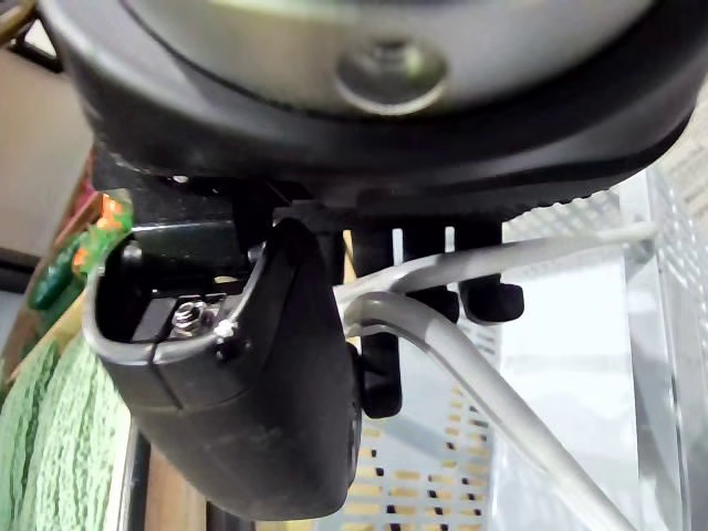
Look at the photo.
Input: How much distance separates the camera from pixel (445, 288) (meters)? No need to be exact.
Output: About 0.13 m.
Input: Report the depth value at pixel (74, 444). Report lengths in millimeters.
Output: About 294 mm.
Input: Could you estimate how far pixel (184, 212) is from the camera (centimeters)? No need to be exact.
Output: About 6 cm.
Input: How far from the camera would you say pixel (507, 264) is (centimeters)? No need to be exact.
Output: About 11 cm.
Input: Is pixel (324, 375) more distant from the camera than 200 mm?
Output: No.
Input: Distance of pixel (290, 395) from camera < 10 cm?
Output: Yes.
